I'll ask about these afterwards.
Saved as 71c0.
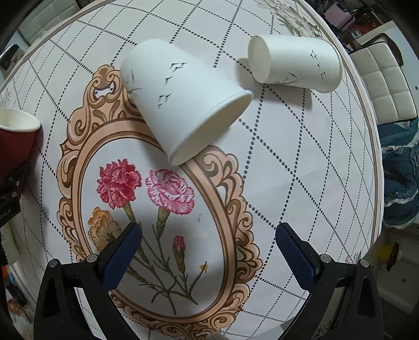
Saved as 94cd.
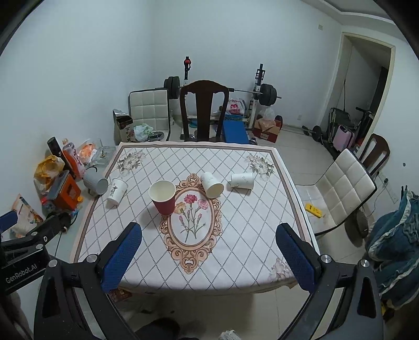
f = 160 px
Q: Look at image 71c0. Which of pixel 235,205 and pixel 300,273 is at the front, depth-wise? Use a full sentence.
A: In the comparison between pixel 235,205 and pixel 300,273, the closer to the camera is pixel 300,273.
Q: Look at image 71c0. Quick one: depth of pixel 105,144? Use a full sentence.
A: Pixel 105,144 lies at roughly 0.12 m from the camera.
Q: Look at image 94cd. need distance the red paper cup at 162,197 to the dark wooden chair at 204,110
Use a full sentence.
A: In the real scene, the red paper cup at 162,197 and the dark wooden chair at 204,110 are separated by 1.04 m, point to point.
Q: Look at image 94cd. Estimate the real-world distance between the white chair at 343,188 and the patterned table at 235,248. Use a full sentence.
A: The segment joining the white chair at 343,188 and the patterned table at 235,248 has a length of 0.90 m.
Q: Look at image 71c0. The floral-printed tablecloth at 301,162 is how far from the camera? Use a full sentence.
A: The floral-printed tablecloth at 301,162 has a depth from the camera of 0.15 m.
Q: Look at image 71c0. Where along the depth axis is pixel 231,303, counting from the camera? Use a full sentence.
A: The camera sees pixel 231,303 at a depth of 0.15 m.
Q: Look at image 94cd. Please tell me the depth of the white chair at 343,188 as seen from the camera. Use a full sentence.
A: The white chair at 343,188 is at a depth of 0.81 m.
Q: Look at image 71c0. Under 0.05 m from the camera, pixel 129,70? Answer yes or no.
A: No
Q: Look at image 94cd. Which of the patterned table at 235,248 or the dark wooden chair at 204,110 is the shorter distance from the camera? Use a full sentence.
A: Of the dark wooden chair at 204,110 and the patterned table at 235,248, the one nearer the lens is the patterned table.
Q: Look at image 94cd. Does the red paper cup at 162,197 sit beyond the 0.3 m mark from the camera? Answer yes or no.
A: Yes
